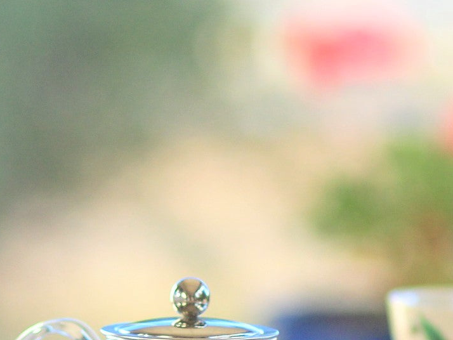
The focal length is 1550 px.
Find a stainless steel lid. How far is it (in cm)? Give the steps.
Position in the image: (190, 333)
Opposite edges: (101, 330), (276, 336)
Size in pixels = √((276 - 101)² + (336 - 330)²) = 175 px
Actual size ≈ 7.9 cm
Distance from the camera = focal length · actual size / size in pixels = 1550 · 7.9 / 175 = 70.0 cm
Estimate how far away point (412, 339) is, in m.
0.939
